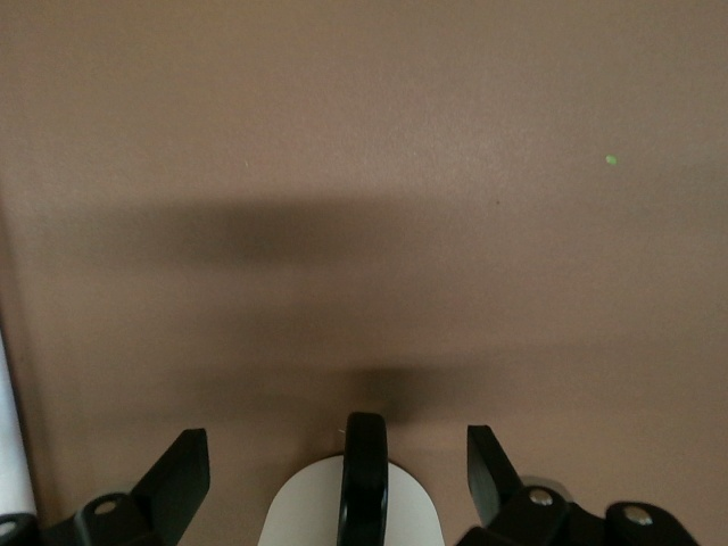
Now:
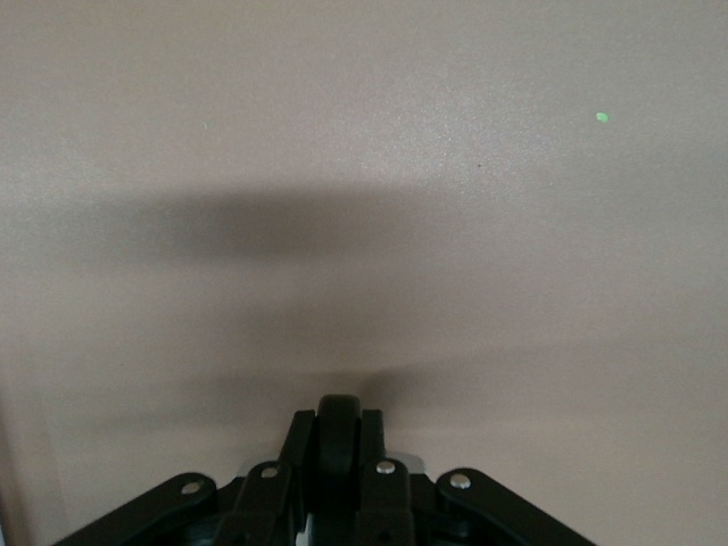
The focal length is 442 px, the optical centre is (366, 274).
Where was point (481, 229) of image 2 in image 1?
[496, 251]
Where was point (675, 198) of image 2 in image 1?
[674, 231]
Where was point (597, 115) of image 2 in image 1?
[607, 152]
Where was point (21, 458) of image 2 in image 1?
[58, 443]
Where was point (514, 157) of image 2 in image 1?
[529, 187]
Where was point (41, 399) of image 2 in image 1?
[80, 389]
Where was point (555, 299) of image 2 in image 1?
[561, 318]
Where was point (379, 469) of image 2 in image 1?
on the gripper
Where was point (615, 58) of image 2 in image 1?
[626, 102]
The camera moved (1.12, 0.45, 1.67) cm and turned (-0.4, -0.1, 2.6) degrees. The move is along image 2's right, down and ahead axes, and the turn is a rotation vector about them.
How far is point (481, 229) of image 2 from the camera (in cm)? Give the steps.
Match in image 1: (496, 251)
Lens distortion: small
Without the rotation = (496, 251) rotated by (0.4, 0.1, -2.6) degrees = (496, 242)
Disparity in x = 496 - 481 = 15 px
Pixels from centre = 496 - 366 = 130 px
Depth = (focal length × move right - pixels from centre × move ahead) / disparity = (442 × 1.12 - 130 × 1.67) / 15 = (495.04 - 217.1) / 15 = 277.94 / 15 = 18.5 cm
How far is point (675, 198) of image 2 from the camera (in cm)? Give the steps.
Match in image 1: (674, 231)
Lens distortion: small
Without the rotation = (674, 231) rotated by (0.4, 0.1, -2.6) degrees = (673, 214)
Disparity in y = 214 - 198 = 16 px
Pixels from centre = 214 - 274 = -60 px
Depth = (focal length × move down - pixels from centre × move ahead) / disparity = (442 × 0.45 - (-60) × 1.67) / 16 = (198.9 - (-100.2)) / 16 = 299.1 / 16 = 18.7 cm
